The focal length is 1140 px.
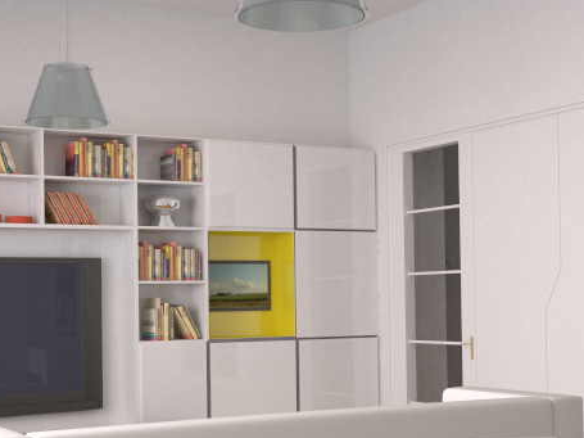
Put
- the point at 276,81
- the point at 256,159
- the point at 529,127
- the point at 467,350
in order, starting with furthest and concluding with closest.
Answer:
the point at 276,81 → the point at 256,159 → the point at 467,350 → the point at 529,127

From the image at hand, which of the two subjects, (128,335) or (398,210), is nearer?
(128,335)

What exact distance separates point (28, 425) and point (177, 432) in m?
4.18

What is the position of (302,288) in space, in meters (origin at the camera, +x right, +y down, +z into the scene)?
(0.08, 0.53, 8.65)

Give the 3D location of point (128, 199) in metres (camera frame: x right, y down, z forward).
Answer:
(-1.16, -0.13, 8.17)

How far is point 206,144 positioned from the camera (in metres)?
8.36

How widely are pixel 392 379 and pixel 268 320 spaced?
3.48 feet

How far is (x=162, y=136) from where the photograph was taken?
8.19m

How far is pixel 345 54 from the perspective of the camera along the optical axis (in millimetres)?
9449

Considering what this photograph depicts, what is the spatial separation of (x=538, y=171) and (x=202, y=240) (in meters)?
2.50

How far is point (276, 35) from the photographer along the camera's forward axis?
9142 mm

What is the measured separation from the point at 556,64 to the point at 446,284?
2.81 meters

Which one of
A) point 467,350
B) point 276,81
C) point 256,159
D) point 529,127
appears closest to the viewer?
point 529,127

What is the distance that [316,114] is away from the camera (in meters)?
9.27

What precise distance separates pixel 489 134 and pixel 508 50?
22.7 inches

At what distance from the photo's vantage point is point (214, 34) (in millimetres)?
8875

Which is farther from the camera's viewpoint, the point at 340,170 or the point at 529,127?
the point at 340,170

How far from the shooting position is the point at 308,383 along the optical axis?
28.3 feet

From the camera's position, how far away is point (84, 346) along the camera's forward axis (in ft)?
26.3

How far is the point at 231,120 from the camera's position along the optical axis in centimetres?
889

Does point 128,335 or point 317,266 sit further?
point 317,266

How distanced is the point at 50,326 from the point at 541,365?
11.0 ft

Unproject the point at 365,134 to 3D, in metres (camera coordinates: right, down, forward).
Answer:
(0.59, -0.68, 9.21)
